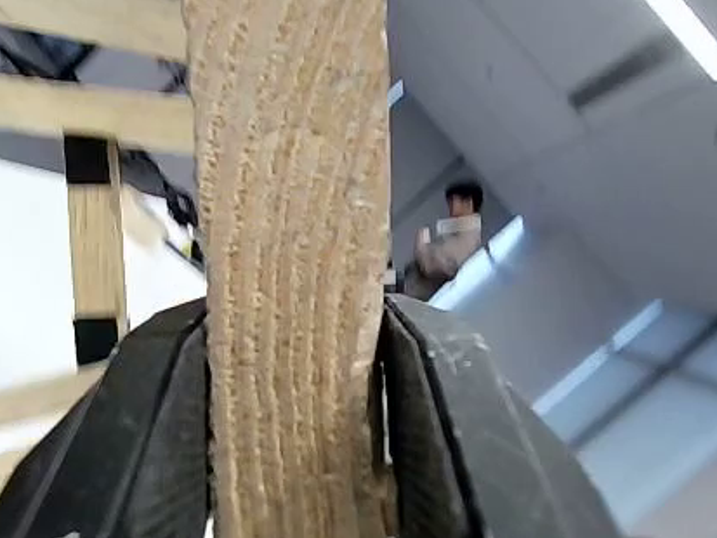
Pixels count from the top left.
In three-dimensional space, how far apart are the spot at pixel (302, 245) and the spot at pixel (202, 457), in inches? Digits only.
1.3
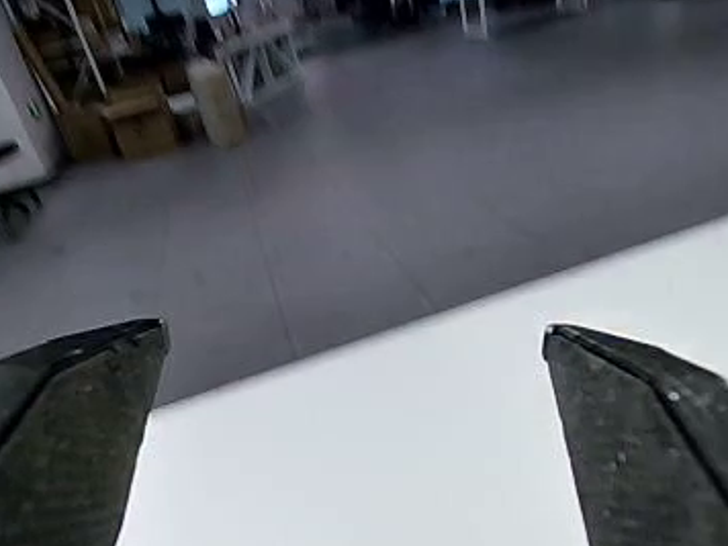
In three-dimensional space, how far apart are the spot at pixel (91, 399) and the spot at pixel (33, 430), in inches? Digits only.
0.5
